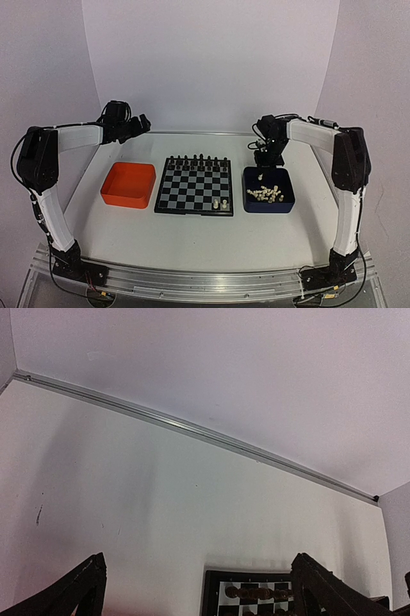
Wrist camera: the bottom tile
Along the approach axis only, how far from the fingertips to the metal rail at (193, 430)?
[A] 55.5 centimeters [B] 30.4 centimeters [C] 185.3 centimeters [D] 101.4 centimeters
[B] 30.4 centimeters
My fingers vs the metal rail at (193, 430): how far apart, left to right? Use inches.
0.4 inches left
